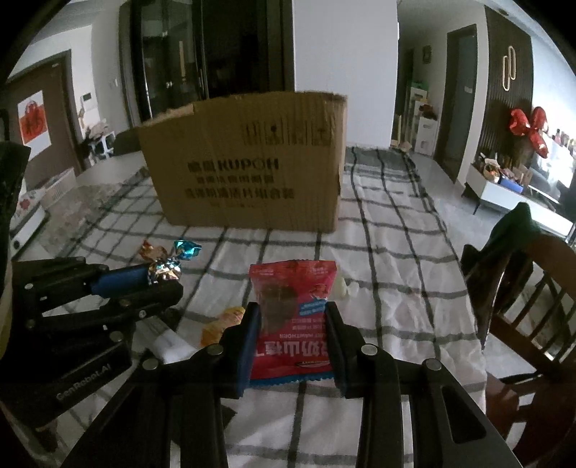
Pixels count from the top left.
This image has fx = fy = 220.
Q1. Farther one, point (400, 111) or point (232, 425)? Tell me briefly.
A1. Point (400, 111) is the more distant one.

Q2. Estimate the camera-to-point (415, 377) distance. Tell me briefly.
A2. Roughly 6.1 cm.

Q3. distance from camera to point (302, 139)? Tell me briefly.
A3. Roughly 18.4 cm from the viewpoint.

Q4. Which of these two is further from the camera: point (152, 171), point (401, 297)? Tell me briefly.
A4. I'd go with point (152, 171).

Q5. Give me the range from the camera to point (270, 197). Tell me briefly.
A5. Roughly 23.5 cm from the viewpoint.

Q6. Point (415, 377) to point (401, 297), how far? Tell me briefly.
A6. Looks like 14.0 cm.

